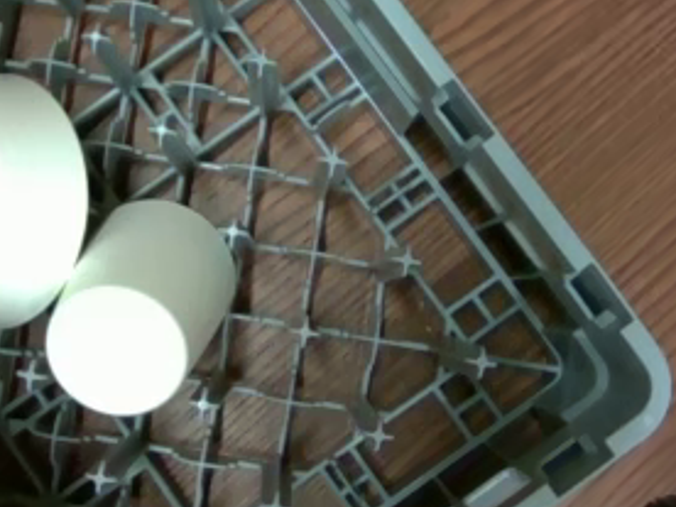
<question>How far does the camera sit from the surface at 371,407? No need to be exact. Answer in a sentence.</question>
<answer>The range from the camera to the surface at 371,407 is 42 centimetres.</answer>
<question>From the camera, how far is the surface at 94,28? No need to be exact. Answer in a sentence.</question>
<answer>The camera is separated from the surface at 94,28 by 42 centimetres.</answer>
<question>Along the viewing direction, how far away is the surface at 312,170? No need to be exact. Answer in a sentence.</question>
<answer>The distance between the lens and the surface at 312,170 is 42 centimetres.</answer>
